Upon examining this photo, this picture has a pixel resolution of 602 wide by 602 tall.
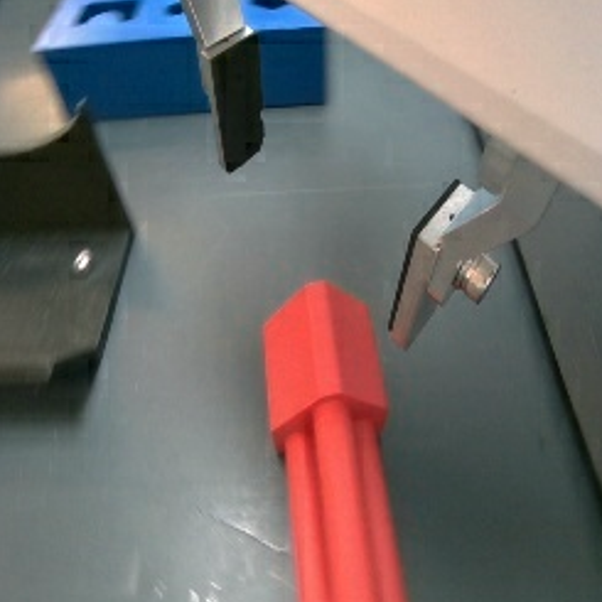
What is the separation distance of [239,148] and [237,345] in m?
0.09

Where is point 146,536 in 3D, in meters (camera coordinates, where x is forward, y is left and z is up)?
(0.174, 0.071, -0.081)

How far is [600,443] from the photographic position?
171 mm

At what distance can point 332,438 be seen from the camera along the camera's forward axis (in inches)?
5.83

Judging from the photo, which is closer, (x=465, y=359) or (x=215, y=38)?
(x=215, y=38)

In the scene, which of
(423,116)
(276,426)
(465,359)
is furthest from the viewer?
(423,116)

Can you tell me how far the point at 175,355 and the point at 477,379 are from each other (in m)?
0.17

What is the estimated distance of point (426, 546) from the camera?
0.549ft

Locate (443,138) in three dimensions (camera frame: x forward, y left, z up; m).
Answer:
(0.296, -0.110, 0.094)

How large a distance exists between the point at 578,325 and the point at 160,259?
9.53 inches

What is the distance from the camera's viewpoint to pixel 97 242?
25.2 centimetres

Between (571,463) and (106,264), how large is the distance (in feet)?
0.89

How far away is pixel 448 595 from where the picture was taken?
6.23 inches

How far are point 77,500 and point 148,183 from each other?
0.18m

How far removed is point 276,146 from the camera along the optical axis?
30.2 cm

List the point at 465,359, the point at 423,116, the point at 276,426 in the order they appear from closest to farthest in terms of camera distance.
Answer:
1. the point at 276,426
2. the point at 465,359
3. the point at 423,116

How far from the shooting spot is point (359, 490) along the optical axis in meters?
0.14

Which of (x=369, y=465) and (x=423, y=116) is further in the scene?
(x=423, y=116)

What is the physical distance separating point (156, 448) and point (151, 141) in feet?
0.67

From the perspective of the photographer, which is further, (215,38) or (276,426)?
(276,426)

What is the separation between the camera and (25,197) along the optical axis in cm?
23.9

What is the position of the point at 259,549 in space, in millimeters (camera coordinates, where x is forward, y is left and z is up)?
(170, 19, -83)

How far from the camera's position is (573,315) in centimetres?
19.6
